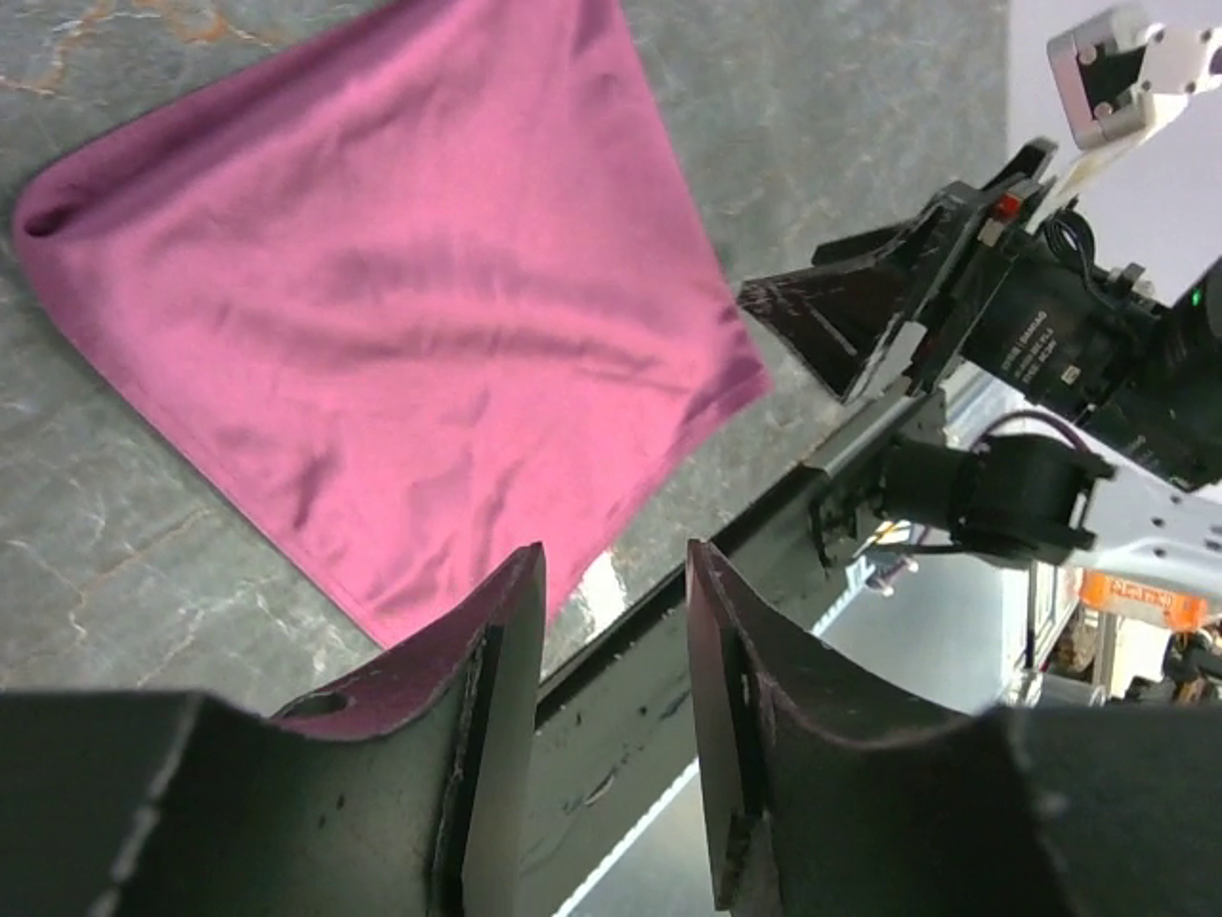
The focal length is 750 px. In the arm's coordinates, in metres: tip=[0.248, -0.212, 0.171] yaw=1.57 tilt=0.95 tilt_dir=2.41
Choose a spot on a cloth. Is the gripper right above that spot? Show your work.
Cloth: at (396, 272)
Spot straight below the gripper: (299, 438)
Offset right in the picture ≈ 0.041 m
Offset up in the picture ≈ 0.058 m
Picture right, in the arm's axes = (cos(yaw), sin(yaw)) = (cos(1.57), sin(1.57)) = (0.001, 1.000)
Picture up, in the arm's axes = (-sin(yaw), cos(yaw)) = (-1.000, 0.001)
Move = offset right × picture right + offset up × picture up = 0.041 × (0.001, 1.000) + 0.058 × (-1.000, 0.001) = (-0.058, 0.041) m
Target = tip + move = (0.248, -0.212) + (-0.058, 0.041) = (0.190, -0.171) m
Distance to move = √((-0.058)² + 0.041²) = 0.071 m
Lined up (within 0.02 m)? 0.071 ≥ 0.02, so no
